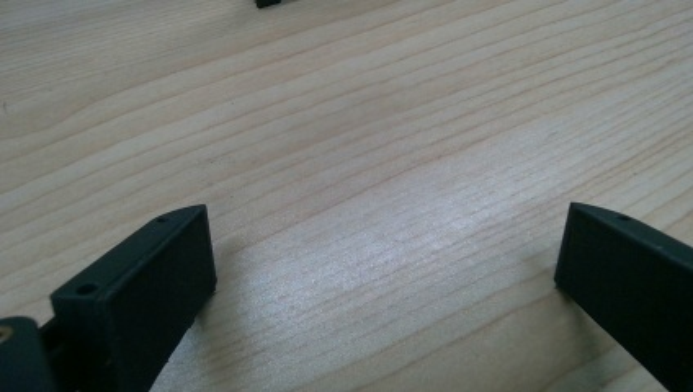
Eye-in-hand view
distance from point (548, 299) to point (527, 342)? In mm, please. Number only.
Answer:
18
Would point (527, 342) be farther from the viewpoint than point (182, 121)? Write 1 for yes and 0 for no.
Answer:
0
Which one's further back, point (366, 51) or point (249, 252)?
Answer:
point (366, 51)
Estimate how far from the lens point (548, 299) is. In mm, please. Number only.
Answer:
128
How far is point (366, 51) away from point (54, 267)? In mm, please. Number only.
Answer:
171
